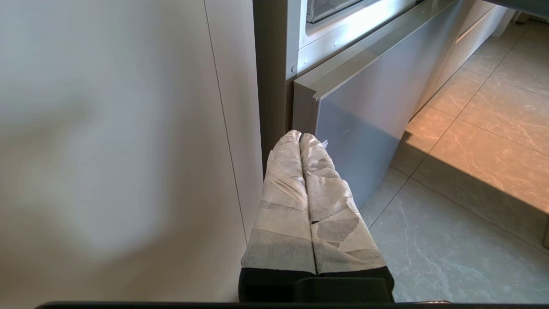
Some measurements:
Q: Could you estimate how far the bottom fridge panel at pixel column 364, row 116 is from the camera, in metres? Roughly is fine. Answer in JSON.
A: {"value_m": 0.57}
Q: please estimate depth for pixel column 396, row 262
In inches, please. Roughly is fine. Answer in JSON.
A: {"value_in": 40}
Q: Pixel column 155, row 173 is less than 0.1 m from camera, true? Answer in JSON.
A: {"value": false}
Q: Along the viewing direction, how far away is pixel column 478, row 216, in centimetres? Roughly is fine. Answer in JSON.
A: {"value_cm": 114}
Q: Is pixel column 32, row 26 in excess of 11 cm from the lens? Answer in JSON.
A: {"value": true}
